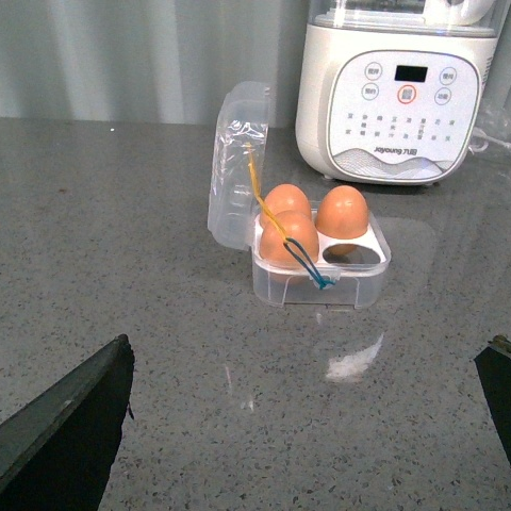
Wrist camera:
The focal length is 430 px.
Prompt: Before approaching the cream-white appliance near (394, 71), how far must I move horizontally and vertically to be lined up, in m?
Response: Right by 0.116 metres, up by 0.024 metres.

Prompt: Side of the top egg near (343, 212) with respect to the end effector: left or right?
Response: Right.

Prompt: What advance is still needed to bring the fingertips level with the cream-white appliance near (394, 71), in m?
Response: 0.376 metres.

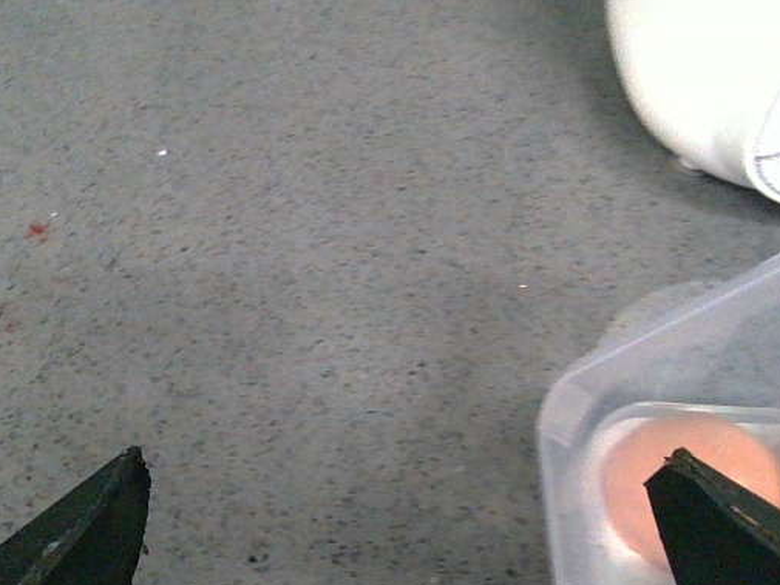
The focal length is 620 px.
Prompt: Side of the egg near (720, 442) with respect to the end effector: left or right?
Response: Right.

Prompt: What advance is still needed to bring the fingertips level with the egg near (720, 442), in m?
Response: 0.041 metres.

